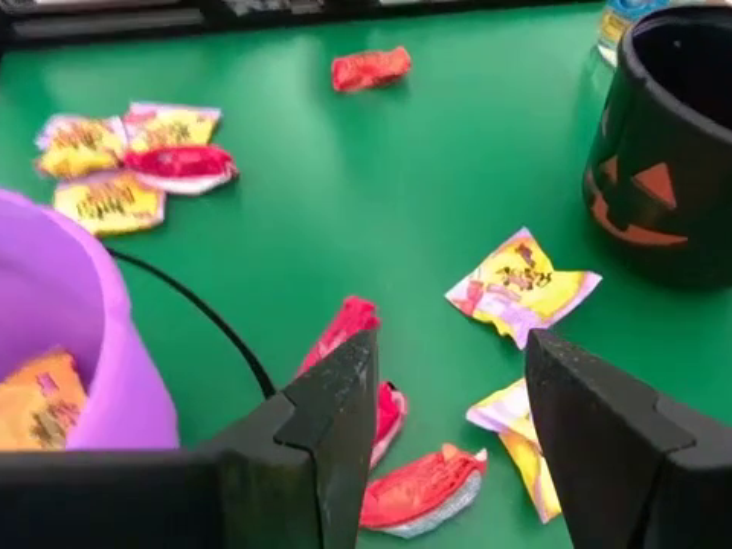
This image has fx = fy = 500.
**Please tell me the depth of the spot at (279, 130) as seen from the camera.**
17.6 inches.

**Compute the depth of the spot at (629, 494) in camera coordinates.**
2.5 inches.

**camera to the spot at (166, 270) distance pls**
13.9 inches.

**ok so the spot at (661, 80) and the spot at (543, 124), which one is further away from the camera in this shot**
The spot at (543, 124).

